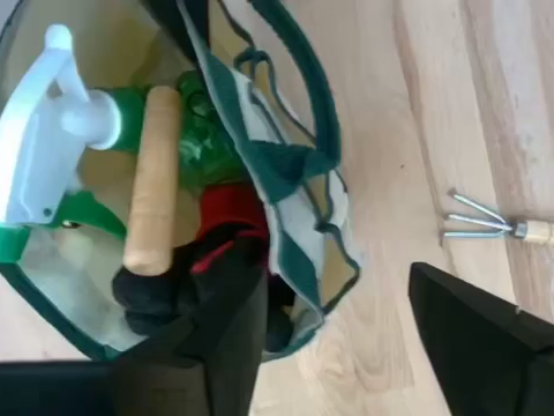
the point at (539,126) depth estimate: 0.261m
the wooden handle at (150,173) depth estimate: 0.157m
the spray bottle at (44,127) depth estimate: 0.146m
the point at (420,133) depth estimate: 0.274m
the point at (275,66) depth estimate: 0.280m
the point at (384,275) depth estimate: 0.295m
